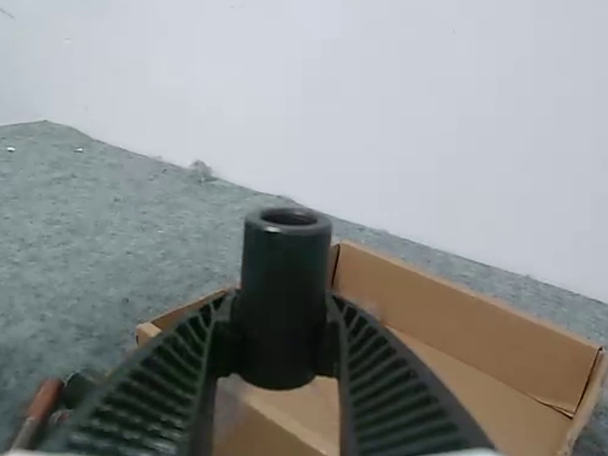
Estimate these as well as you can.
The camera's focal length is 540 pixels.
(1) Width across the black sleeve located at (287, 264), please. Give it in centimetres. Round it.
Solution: ~2 centimetres
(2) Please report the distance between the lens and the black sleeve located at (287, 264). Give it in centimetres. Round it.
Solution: ~10 centimetres
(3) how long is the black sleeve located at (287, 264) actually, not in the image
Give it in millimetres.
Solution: ~37 millimetres
